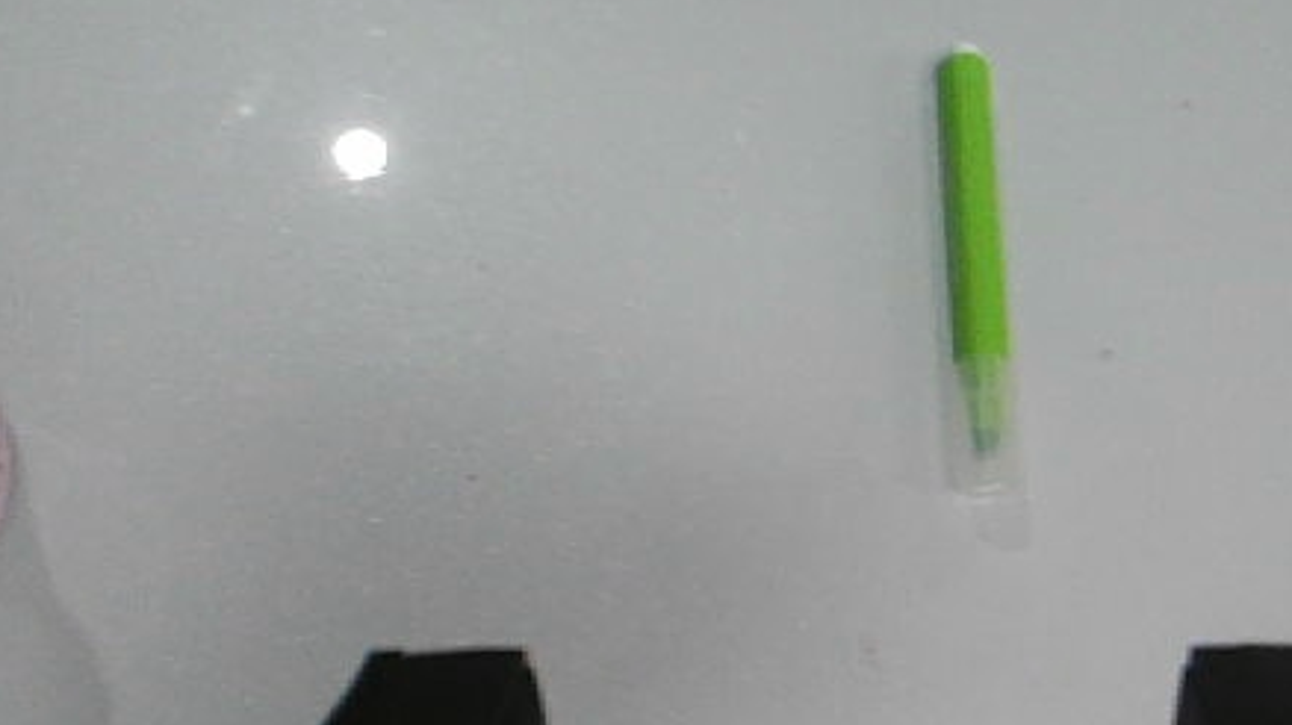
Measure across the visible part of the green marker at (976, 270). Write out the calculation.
Physical size ≈ 12.6 cm
Endpoints: (966, 48), (987, 492)
Size in the image = sqrt((987 - 966)^2 + (492 - 48)^2) = 444 px
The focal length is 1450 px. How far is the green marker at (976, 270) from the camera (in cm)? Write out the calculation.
Depth = focal length * physical size / size in the image = 1450 * 12.6 / 444 = 41.1 cm
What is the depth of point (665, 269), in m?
0.40
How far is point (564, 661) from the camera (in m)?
0.36
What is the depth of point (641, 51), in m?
0.42
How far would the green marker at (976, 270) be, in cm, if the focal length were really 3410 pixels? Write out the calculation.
Depth = focal length * physical size / size in the image = 3410 * 12.6 / 444 = 96.8 cm
